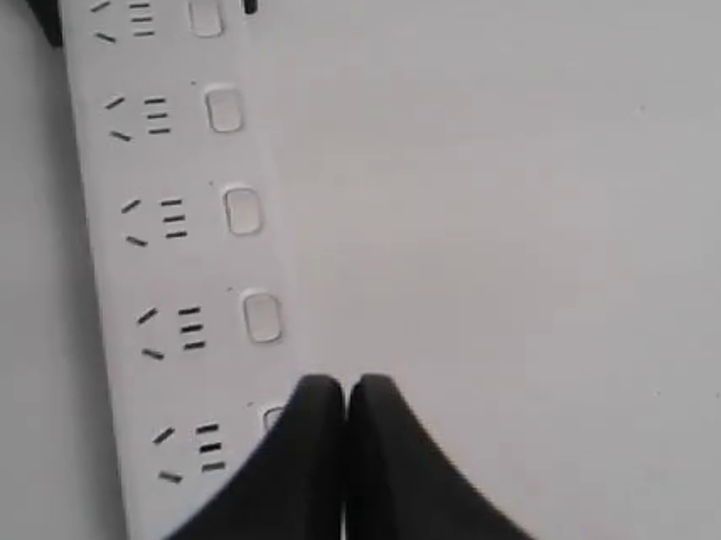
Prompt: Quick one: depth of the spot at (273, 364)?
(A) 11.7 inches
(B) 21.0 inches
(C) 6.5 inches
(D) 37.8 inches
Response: (A)

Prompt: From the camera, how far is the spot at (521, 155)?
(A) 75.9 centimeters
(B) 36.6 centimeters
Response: (B)

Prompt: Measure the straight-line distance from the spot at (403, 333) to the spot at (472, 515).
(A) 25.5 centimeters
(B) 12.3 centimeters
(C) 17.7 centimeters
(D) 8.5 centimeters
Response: (A)

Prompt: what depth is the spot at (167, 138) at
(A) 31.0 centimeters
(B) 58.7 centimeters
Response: (A)

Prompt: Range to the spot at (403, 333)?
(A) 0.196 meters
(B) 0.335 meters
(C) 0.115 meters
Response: (B)

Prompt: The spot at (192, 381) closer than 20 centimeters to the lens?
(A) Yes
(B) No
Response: (B)

